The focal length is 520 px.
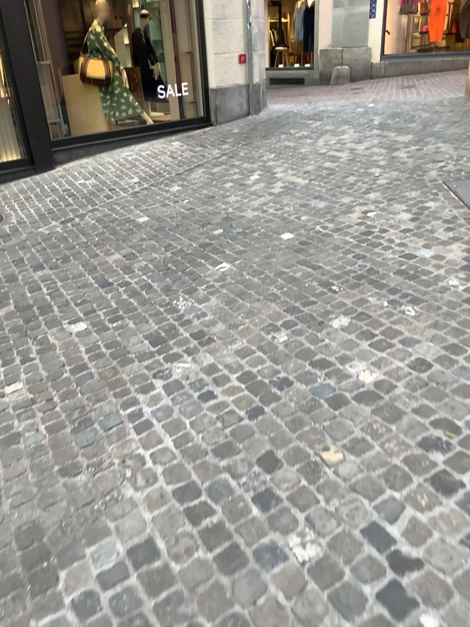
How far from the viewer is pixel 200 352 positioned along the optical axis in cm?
259

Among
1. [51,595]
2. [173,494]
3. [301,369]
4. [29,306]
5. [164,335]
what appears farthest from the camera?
[29,306]

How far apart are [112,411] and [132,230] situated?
2.37m

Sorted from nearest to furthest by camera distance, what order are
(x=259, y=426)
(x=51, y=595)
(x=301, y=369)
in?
(x=51, y=595) → (x=259, y=426) → (x=301, y=369)

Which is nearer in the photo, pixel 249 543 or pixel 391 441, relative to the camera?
pixel 249 543

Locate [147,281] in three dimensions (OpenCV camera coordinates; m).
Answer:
(-0.58, -0.17, 3.44)

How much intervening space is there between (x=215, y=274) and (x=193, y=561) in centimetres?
205

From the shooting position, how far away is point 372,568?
58.3 inches

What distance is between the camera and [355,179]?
477 centimetres

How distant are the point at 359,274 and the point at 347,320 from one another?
552 mm

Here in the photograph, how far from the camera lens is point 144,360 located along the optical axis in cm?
262

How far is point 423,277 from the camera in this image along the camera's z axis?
2959mm

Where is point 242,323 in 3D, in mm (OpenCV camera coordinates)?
(45, 89, 2783)

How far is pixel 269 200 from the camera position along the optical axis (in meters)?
4.55

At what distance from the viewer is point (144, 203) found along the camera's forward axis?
498 cm

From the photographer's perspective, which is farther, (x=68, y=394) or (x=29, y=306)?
(x=29, y=306)

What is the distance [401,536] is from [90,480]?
111cm

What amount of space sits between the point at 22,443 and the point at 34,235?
279 centimetres

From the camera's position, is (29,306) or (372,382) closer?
(372,382)

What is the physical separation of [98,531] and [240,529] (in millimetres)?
480

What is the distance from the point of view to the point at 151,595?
4.94 ft

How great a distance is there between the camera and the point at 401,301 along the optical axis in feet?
9.01

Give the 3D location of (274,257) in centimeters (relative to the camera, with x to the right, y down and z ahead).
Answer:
(27, -33, 349)
